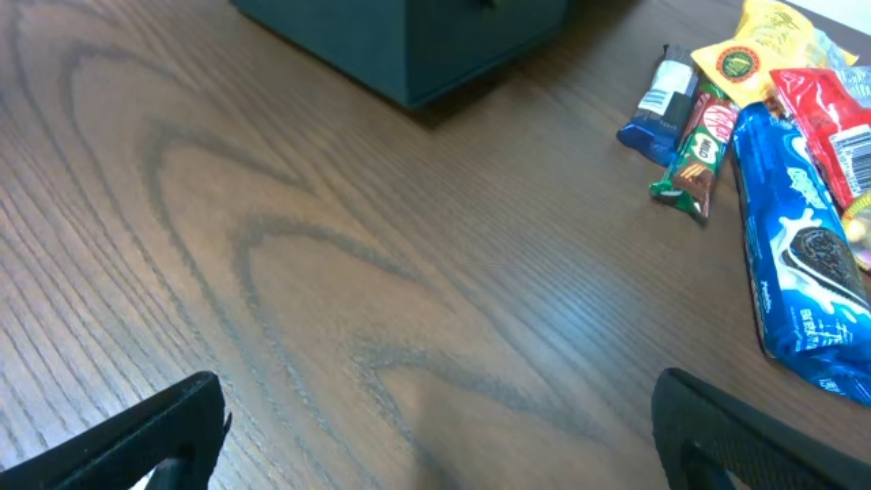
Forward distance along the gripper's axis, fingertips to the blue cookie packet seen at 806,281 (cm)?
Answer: 11.0 cm ahead.
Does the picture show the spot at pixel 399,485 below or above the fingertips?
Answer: The spot at pixel 399,485 appears below the fingertips in the picture.
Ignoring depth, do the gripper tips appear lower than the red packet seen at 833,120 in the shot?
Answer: Yes.
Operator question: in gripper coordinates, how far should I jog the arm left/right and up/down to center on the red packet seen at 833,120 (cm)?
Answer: Shift 26.3 cm right and 2.5 cm up.
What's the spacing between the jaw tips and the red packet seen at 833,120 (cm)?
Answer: The red packet seen at 833,120 is 34.8 cm away.
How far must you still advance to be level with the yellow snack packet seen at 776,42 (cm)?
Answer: 29.8 cm from the fingertips.
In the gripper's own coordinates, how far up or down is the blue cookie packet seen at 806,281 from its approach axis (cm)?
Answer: Move the gripper 3.1 cm down.
